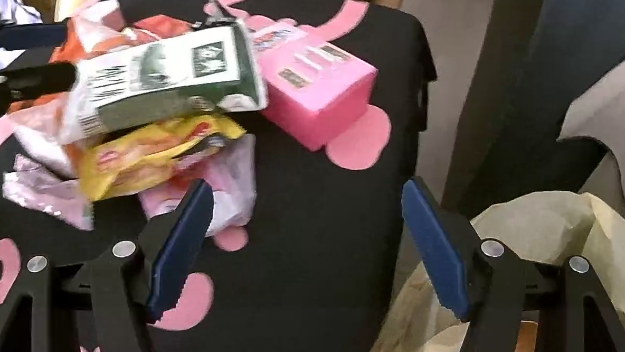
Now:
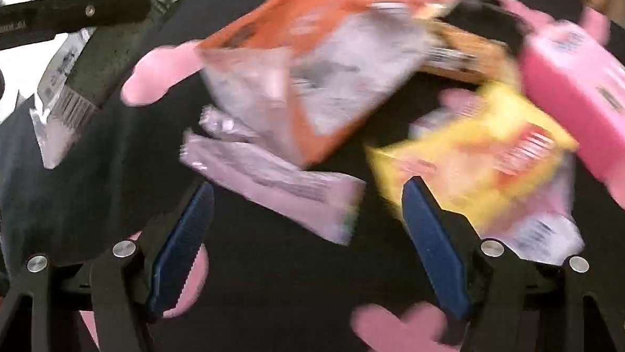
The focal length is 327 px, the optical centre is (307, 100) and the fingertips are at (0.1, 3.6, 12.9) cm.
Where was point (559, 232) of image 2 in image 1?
[219, 206]
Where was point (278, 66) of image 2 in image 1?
[51, 114]
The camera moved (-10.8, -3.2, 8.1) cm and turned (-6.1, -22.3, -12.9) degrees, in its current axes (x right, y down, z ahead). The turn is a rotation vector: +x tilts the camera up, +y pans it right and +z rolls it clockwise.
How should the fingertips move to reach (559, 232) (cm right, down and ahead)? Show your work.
Match in image 1: (219, 206)
Lens distortion: too large to triangulate
Depth by eye ≈ 12.3 cm
Right of the camera ≈ 13.2 cm
Down from the camera ≈ 6.9 cm
Offset = (right, down, depth) − fingertips = (13.2, 6.9, 12.3) − (0.1, 3.6, 12.9) = (13.1, 3.3, -0.6) cm
If I closed now, would that point be between the fingertips? no
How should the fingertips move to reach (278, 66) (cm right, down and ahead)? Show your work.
Match in image 1: (51, 114)
Lens distortion: too large to triangulate
Depth by eye ≈ 18.8 cm
Right of the camera = (x − centre x) × depth / focal length = (278 − 307) × 18.8 / 327 = -1.7 cm
Down from the camera = (y − centre y) × depth / focal length = (66 − 100) × 18.8 / 327 = -2.0 cm
Offset = (right, down, depth) − fingertips = (-1.7, -2.0, 18.8) − (0.1, 3.6, 12.9) = (-1.8, -5.6, 5.9) cm
If I closed now, would that point be between the fingertips? no
